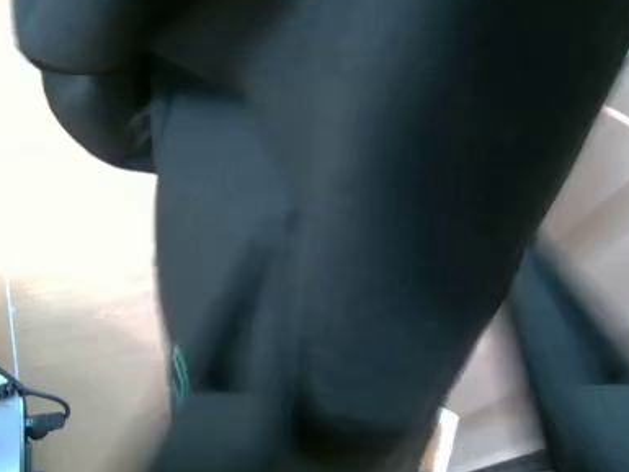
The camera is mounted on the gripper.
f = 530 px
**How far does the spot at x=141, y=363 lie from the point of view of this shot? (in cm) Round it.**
That's 108 centimeters.

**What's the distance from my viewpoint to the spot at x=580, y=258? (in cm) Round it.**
The depth is 78 centimeters.

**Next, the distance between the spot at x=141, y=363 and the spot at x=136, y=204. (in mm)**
My estimate is 377 millimeters.

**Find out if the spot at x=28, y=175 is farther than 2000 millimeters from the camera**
No

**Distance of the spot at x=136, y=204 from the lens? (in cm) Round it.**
It's 125 centimeters away.

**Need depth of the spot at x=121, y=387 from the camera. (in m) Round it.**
That's 1.05 meters.

